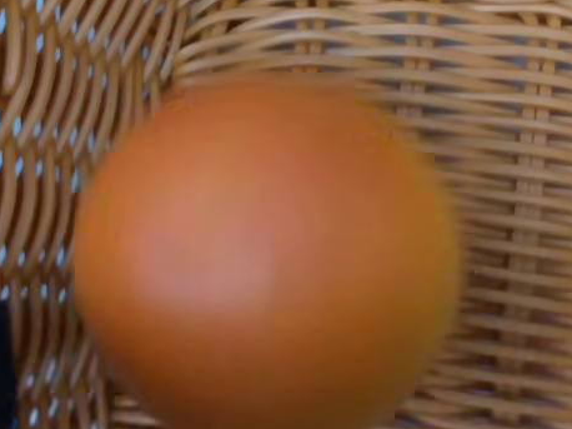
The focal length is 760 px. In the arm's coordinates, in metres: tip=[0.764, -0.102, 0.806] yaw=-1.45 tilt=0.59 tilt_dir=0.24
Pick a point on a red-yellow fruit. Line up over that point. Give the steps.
Red-yellow fruit: at (264, 252)
Where the gripper would land: (293, 324)
Offset right in the image ≈ -0.005 m
Offset up in the image ≈ 0.012 m
Image right, in the arm's axes = (cos(yaw), sin(yaw)) = (cos(-1.45), sin(-1.45)) = (0.121, -0.993)
Image up, in the arm's axes = (-sin(yaw), cos(yaw)) = (0.993, 0.121)
Move = offset right * image right + offset up * image up = -0.005 * (0.121, -0.993) + 0.012 * (0.993, 0.121) = (0.011, 0.006) m
New position = tip + move = (0.764, -0.102) + (0.011, 0.006) = (0.775, -0.096) m
Length of the move = sqrt(0.011^2 + 0.006^2) = 0.013 m
Lined up to begin with (within 0.02 m)? 0.013 < 0.02, so yes
